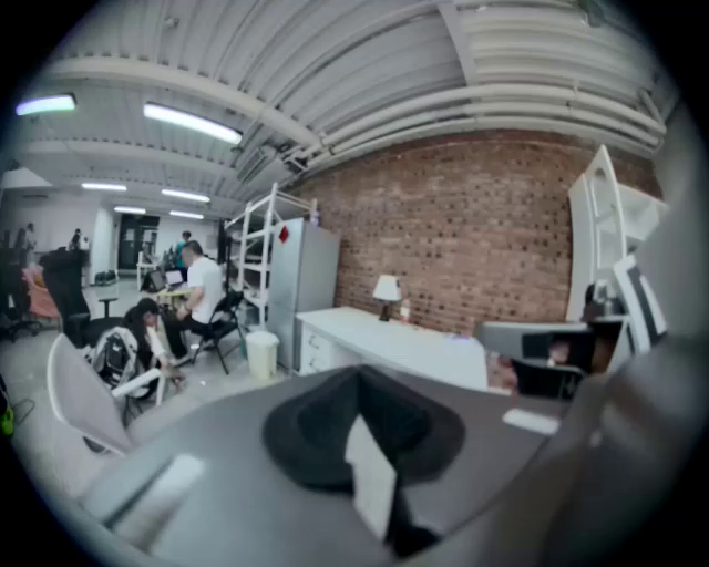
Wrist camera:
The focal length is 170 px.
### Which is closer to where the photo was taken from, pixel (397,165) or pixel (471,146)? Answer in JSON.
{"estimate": "pixel (471,146)"}

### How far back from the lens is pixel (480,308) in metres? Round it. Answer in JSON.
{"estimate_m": 1.1}

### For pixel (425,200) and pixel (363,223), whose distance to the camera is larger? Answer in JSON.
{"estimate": "pixel (363,223)"}

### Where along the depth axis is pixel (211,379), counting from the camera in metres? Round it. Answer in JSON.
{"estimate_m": 1.1}

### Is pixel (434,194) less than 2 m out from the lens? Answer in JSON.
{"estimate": true}

